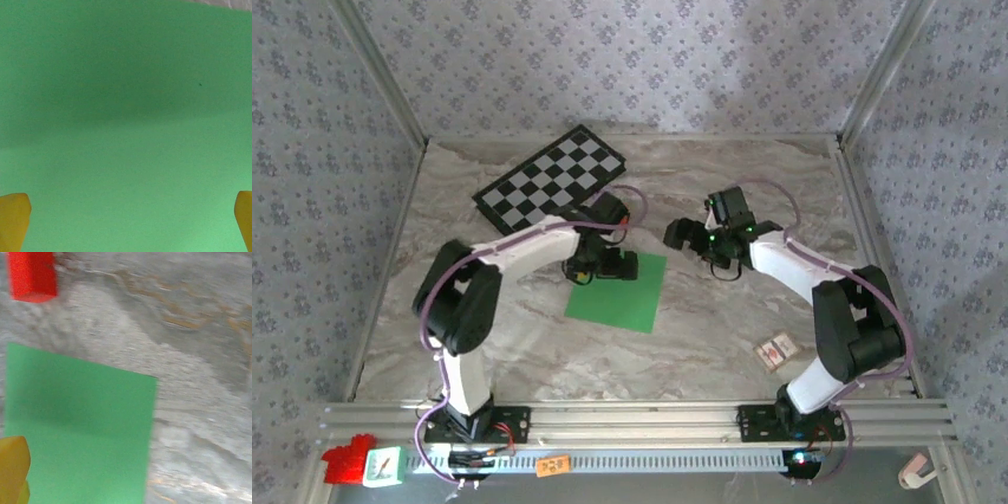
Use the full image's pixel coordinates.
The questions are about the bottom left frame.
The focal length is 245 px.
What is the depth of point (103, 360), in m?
0.201
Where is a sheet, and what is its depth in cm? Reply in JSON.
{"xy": [80, 423], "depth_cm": 21.9}
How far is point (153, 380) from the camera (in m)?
0.177
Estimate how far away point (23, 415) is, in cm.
26.5
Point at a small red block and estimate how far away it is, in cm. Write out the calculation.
Pixel: (31, 262)
Opposite edges: (7, 264), (54, 261)
Apparent span = sqrt((54 - 7)^2 + (264 - 261)^2) = 47 px
Real span: about 4.0 cm
Depth = focal length * real span / apparent span = 245 * 4.0 / 47 = 20.9 cm
